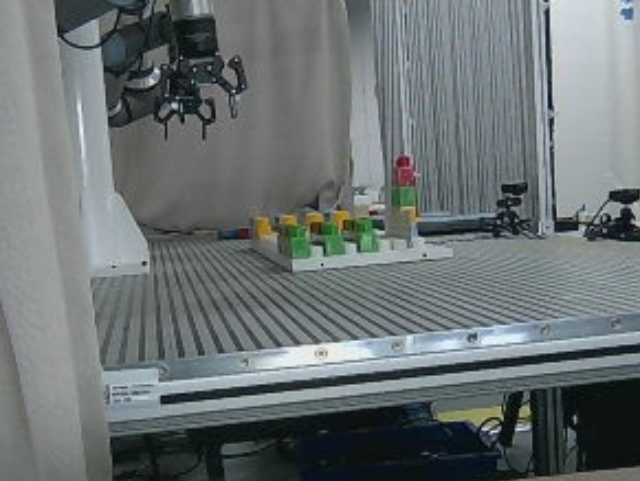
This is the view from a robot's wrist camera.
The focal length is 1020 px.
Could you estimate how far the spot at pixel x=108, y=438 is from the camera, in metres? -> 0.980 metres
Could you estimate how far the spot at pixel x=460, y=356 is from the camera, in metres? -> 1.050 metres
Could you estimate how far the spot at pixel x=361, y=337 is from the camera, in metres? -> 1.064 metres
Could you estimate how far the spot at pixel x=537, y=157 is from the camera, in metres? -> 2.295 metres
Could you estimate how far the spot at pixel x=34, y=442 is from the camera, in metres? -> 0.862 metres
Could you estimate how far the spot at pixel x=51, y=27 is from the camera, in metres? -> 0.993 metres
